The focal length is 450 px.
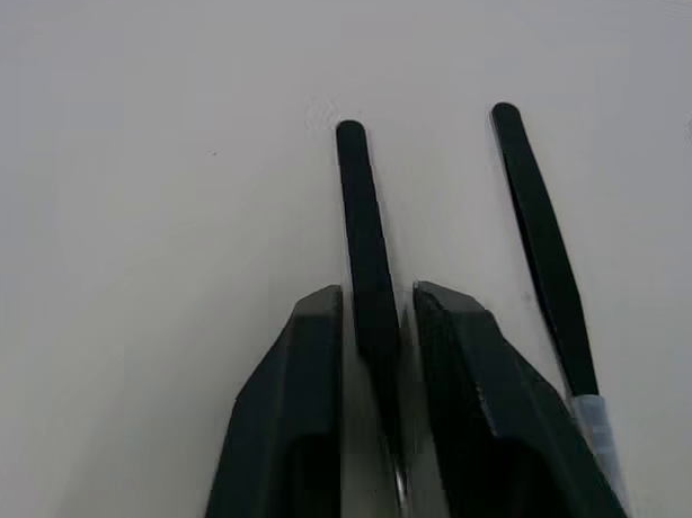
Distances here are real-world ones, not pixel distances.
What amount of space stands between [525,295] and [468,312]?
3.6 cm

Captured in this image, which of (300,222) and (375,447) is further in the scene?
(300,222)

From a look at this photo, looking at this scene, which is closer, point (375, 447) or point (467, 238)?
point (375, 447)

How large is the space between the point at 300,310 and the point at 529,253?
0.206 feet

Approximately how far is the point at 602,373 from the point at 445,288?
3.8 cm

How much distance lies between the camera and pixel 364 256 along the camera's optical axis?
0.353 ft

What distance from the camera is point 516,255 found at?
4.37 inches

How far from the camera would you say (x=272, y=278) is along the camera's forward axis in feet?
0.343

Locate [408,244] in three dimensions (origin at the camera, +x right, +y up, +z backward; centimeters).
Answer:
(1.5, 0.4, -11.1)

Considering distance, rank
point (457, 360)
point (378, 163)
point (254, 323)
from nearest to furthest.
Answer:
1. point (457, 360)
2. point (254, 323)
3. point (378, 163)

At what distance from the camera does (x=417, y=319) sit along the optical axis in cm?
9.5

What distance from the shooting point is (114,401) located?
9.0cm

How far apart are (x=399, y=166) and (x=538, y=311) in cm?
5.3

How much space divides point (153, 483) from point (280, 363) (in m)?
0.039

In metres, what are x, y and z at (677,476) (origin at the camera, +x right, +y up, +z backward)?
(0.064, -0.042, -0.086)

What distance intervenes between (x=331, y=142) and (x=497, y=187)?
48 mm

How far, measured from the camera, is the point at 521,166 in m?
0.125

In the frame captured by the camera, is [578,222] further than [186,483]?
Yes

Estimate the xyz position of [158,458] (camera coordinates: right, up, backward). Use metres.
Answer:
(-0.036, -0.039, -0.085)

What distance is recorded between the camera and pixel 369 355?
96mm

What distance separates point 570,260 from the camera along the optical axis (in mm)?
110

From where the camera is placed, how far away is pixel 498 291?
0.345 feet

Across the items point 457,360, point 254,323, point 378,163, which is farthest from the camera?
point 378,163
